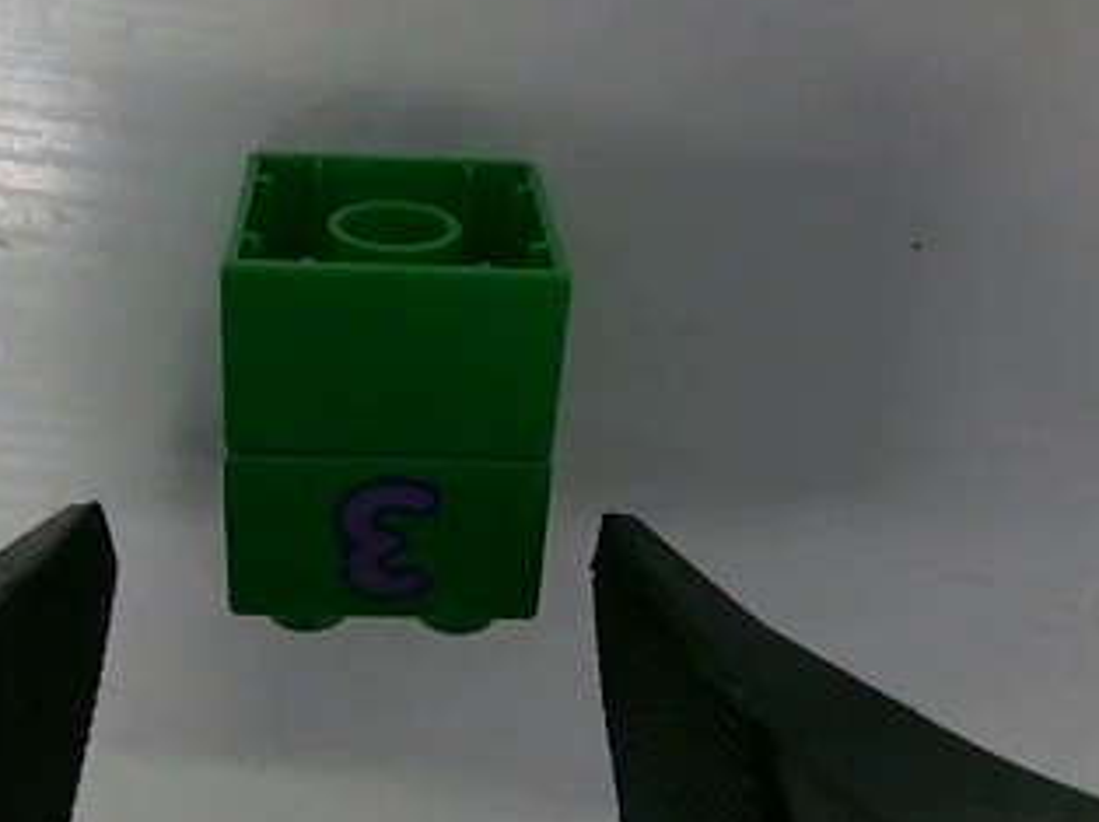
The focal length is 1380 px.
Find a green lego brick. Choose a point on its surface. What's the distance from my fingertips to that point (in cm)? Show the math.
Where the fingertips would meet: pixel (346, 536), depth ≈ 14.9 cm
Green lego brick: pixel (393, 292), depth ≈ 11.8 cm
Forward = object depth - fingertip depth = 11.8 - 14.9 = -3.1 cm
Right of the fingertips ≈ 0.5 cm
Down from the fingertips ≈ -2.5 cm
Total distance = sqrt(forward^2 + right^2 + down^2) = sqrt((-3.1)^2 + 0.5^2 + (-2.5)^2) = 4.0 cm
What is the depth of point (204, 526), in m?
0.167
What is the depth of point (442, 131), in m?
0.144
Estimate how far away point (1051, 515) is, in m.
0.167
